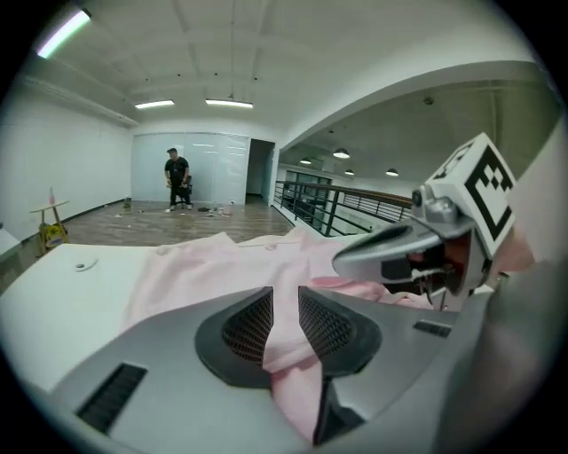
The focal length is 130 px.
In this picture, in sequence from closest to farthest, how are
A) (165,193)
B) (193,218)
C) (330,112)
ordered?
(330,112)
(193,218)
(165,193)

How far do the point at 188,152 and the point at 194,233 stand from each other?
342.8cm

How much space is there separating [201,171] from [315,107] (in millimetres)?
3852

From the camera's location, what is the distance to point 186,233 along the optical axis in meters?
1.906

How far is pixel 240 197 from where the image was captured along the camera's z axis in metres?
4.630

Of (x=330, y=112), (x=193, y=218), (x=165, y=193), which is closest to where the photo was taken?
(x=330, y=112)

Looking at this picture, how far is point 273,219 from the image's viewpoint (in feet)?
11.095

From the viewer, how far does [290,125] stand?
3.610m

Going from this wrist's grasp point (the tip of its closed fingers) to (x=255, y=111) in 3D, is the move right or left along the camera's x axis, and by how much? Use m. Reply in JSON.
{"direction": "left", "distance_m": 1.011}

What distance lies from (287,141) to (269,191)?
1873 millimetres

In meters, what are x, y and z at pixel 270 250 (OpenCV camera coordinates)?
(-0.033, 0.061, 0.300)

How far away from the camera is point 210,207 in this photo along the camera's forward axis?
11.725ft

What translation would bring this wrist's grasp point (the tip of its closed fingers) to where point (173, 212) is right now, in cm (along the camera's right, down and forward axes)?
(-275.4, -33.2, 264.7)

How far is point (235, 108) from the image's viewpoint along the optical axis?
3523 millimetres

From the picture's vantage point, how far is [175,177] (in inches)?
112.27

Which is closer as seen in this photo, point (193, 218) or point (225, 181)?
point (193, 218)

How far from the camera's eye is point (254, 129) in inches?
157.35

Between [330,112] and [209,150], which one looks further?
[209,150]

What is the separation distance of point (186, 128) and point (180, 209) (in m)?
2.826

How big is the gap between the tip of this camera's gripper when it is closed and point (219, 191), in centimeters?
491.1

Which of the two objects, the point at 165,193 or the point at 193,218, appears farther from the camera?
the point at 165,193

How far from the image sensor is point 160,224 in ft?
6.567

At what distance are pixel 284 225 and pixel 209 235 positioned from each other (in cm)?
157.8

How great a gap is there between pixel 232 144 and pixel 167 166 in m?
2.191

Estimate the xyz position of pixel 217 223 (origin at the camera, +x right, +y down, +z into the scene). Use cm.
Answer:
(-134.8, 0.6, 254.6)

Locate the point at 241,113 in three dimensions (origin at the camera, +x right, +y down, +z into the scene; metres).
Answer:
(-1.443, -3.712, 3.666)
